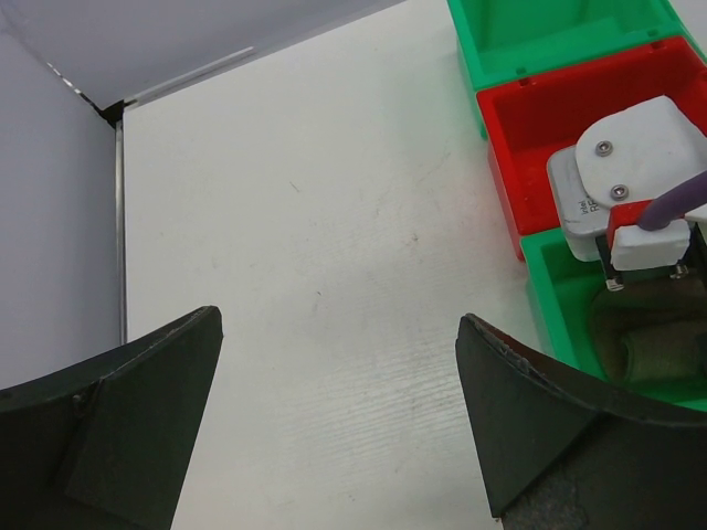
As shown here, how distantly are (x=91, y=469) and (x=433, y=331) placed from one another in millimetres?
287

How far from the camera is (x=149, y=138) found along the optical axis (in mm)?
508

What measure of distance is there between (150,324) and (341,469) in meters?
0.227

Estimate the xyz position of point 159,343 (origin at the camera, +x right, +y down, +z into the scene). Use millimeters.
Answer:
(-47, 18, 107)

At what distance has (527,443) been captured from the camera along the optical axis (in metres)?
0.089

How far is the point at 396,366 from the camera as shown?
0.340 meters

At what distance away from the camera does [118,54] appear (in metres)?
0.512

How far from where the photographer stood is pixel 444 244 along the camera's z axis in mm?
366

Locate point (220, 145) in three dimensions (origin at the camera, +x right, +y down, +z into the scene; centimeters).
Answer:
(-14.3, -13.7, 47.4)

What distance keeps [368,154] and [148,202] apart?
24.5cm

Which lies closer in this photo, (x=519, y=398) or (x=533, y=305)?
(x=519, y=398)

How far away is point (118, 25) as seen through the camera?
0.484m

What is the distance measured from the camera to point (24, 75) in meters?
0.459

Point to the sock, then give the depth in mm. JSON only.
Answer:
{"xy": [652, 342], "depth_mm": 272}

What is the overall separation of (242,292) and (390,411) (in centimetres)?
17.1

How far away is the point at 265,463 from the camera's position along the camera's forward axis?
13.31 inches

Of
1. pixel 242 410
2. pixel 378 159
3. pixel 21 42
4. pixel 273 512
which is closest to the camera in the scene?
pixel 273 512

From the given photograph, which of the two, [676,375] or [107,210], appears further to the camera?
[107,210]
